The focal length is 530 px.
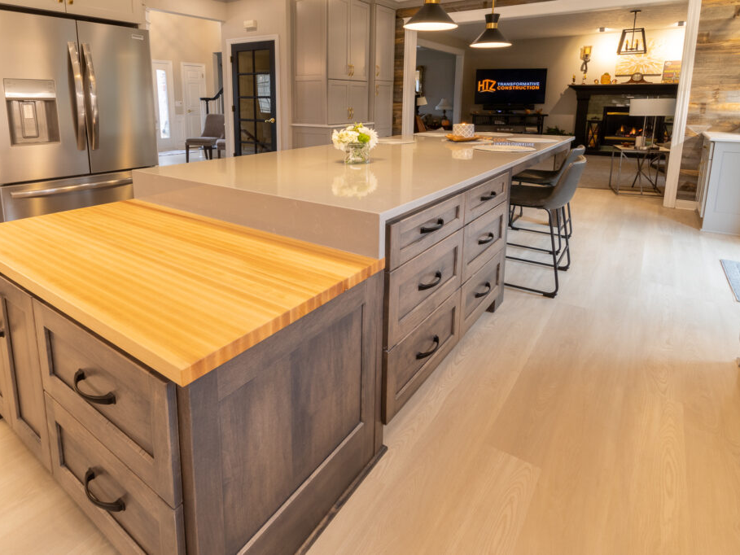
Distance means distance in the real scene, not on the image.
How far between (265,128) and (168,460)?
6599 millimetres

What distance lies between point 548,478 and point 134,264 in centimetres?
145

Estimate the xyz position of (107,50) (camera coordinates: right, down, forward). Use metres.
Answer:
(-1.74, -1.51, 3.46)

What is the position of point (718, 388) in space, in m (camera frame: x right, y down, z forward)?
(1.52, 0.48, 2.32)

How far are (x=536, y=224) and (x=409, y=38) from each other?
370 cm

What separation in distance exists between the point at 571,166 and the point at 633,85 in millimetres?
9531

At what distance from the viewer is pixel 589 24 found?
9950mm

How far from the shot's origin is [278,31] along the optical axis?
6.55 m

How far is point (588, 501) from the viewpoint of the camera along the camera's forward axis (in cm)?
166

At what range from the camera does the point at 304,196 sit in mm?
1675

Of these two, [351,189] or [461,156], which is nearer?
[351,189]

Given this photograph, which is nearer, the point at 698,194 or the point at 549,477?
the point at 549,477

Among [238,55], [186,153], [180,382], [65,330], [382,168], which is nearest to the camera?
[180,382]

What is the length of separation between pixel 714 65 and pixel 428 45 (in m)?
5.50

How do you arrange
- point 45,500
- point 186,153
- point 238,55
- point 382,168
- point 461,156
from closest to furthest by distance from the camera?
point 45,500, point 382,168, point 461,156, point 238,55, point 186,153

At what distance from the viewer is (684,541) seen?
151 cm

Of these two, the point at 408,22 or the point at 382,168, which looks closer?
the point at 382,168

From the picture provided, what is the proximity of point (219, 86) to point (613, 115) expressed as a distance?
8791 millimetres

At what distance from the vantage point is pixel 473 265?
98.6 inches

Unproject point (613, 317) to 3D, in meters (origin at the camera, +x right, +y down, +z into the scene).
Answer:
(1.41, 0.23, 3.08)

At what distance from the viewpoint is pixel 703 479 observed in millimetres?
1756

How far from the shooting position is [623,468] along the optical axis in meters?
1.81

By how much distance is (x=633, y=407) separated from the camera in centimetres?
218
